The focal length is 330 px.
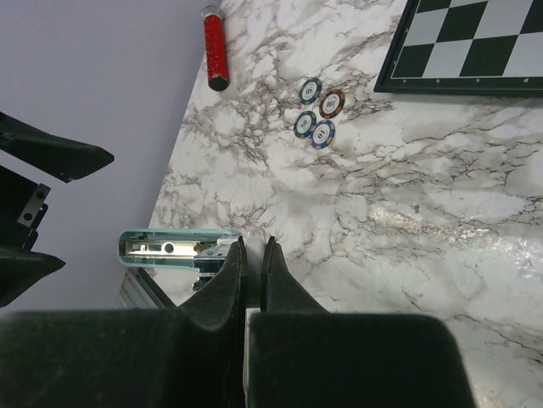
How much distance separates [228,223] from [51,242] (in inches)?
16.92

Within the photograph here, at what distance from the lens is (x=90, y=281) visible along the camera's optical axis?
0.766 metres

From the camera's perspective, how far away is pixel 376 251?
1.116 feet

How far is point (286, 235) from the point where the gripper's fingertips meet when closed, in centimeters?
29.3

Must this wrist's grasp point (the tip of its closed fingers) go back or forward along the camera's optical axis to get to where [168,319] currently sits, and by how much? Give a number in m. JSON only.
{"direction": "back", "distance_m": 0.113}

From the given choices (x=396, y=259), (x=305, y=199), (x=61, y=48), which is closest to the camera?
(x=396, y=259)

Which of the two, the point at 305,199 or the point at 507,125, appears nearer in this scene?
the point at 507,125

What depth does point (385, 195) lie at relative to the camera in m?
0.346

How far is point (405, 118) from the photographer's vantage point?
35.0 centimetres

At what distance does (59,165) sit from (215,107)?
45.8 centimetres

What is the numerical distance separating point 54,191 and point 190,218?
0.300 m

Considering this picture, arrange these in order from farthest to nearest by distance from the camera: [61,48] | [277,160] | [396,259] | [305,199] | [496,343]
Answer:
[61,48]
[277,160]
[305,199]
[396,259]
[496,343]

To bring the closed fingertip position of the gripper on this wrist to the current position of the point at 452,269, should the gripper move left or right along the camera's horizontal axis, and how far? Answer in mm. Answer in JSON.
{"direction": "right", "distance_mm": 159}

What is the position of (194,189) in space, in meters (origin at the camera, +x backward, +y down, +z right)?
(-0.655, -0.031, -0.155)

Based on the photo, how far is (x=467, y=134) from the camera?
0.984 ft

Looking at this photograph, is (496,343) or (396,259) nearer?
(496,343)

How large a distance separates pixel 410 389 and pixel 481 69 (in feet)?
1.088

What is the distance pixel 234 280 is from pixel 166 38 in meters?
0.803

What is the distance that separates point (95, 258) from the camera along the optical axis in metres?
0.760

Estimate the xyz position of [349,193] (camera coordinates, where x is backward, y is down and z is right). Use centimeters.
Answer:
(-38.1, -1.4, 8.7)

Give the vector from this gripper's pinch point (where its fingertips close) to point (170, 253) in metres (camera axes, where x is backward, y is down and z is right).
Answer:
(-0.091, 0.015, -0.069)

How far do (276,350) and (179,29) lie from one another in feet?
2.870

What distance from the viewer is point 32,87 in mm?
624

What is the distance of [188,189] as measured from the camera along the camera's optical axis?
2.210ft

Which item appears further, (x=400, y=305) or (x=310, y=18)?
(x=310, y=18)

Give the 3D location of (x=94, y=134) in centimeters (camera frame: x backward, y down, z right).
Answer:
(-70.3, -15.1, -38.1)

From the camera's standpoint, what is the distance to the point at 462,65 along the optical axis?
0.296 metres
